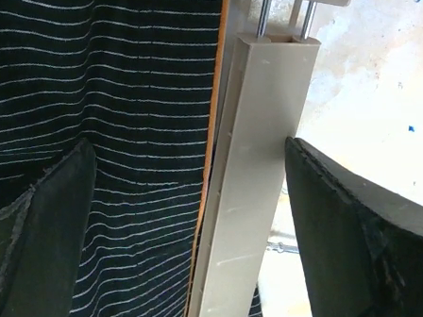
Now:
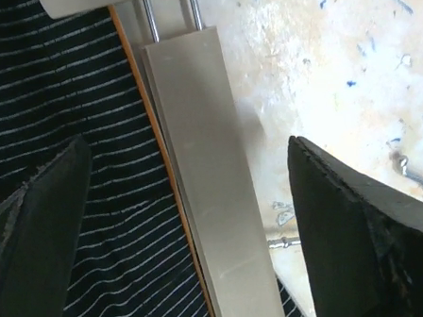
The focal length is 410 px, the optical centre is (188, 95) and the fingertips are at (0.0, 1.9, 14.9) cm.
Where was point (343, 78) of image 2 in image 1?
[410, 120]
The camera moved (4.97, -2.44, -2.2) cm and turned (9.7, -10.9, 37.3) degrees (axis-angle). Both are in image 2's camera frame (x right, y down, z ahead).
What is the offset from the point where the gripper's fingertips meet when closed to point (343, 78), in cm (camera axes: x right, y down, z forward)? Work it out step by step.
Same point in image 1: (410, 120)
Lens distortion: small
With the camera's turn undone = (410, 120) rotated by (-9.7, 10.9, -37.3) degrees = (504, 8)
Parallax in x = 504 - 343 = 161 px
Pixels from centre = 504 - 188 = 316 px
Depth = (focal length * move right - pixels from centre * move ahead) / parallax = (410 * 4.97 - 316 * (-2.2)) / 161 = (2037.7 - (-695.2)) / 161 = 2732.9 / 161 = 17.0 cm
Right of the camera = (x - centre x) * depth / focal length = (343 - 188) * 17.0 / 410 = 6.4 cm
Down from the camera = (y - centre y) * depth / focal length = (78 - 95) * 17.0 / 410 = -0.7 cm
Offset = (right, down, depth) - fingertips = (6.4, -0.7, 17.0) - (0.0, 1.9, 14.9) = (6.4, -2.6, 2.1) cm
Would closing now pinch that exact spot? no
